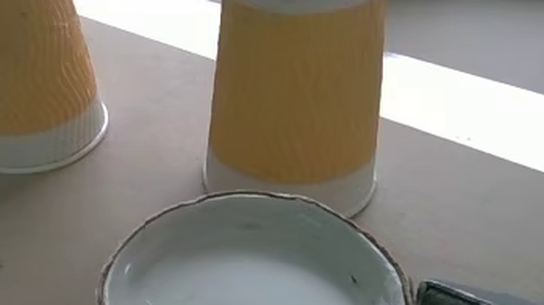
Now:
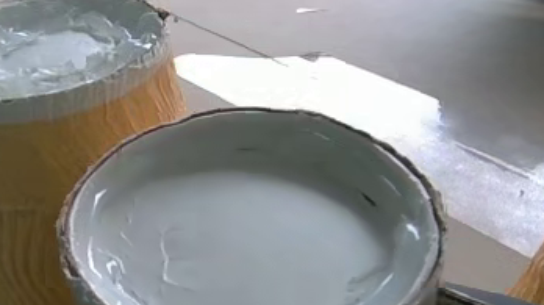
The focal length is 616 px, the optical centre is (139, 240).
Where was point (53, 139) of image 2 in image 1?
[2, 2]
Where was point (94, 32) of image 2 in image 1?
out of view
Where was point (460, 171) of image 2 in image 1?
hidden
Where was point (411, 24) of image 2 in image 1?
out of view
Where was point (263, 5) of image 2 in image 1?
out of view
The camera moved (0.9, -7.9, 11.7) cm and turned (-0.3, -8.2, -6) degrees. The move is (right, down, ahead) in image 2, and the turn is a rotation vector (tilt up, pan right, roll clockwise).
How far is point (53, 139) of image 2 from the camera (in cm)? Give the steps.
Same point in image 1: (2, 2)
Lens distortion: small
With the camera's turn undone = (2, 2) rotated by (0.3, 8.2, 6) degrees = (117, -6)
Shift in y = -6 − 139 = -145 px
Pixels from centre = -6 − 240 = -246 px
Depth = (focal length × move down − pixels from centre × move ahead) ÷ shift = (616 × (-7.9) − (-246) × 11.7) ÷ (-145) = (-4866.4 − (-2878.2)) ÷ (-145) = -1988.2 ÷ (-145) = 13.7 cm
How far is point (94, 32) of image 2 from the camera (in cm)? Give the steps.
Same point in image 1: out of view, so can't triangulate
Depth ≈ 14.1 cm
